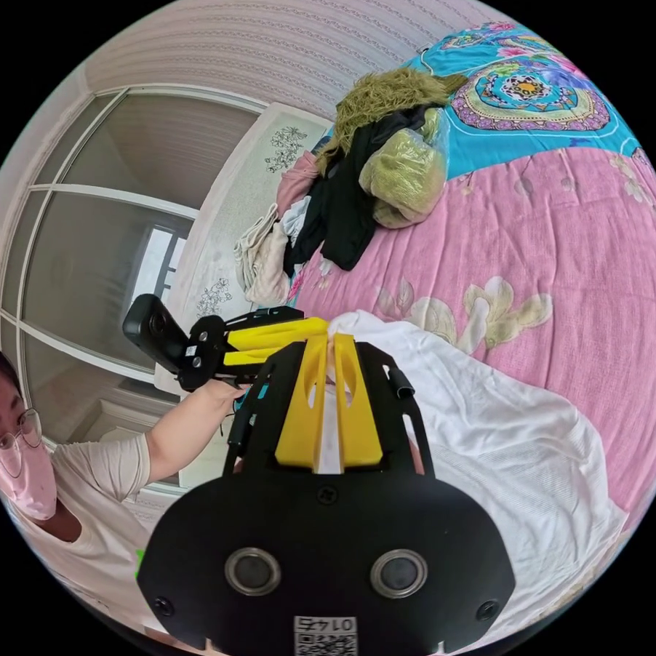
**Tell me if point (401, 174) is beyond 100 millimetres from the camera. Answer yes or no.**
yes

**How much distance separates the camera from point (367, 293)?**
Somewhere near 314 millimetres.

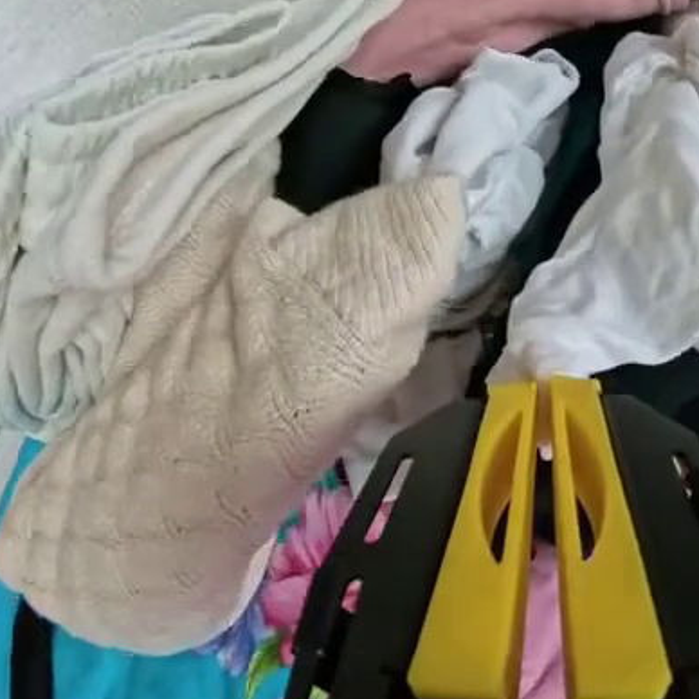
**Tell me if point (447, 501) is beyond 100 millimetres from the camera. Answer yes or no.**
no

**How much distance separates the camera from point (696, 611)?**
Somewhere near 51 millimetres.

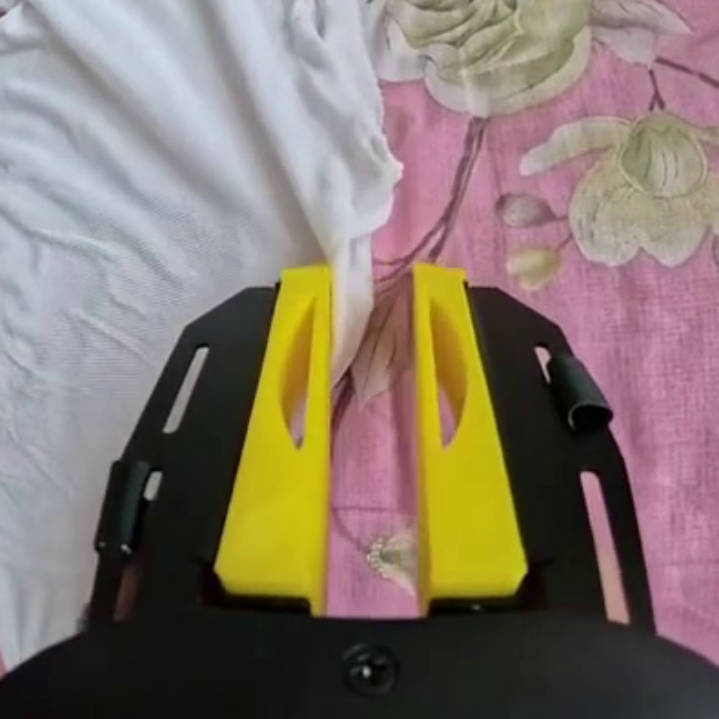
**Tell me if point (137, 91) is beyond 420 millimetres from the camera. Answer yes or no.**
no

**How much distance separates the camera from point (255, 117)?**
Somewhere near 217 millimetres.

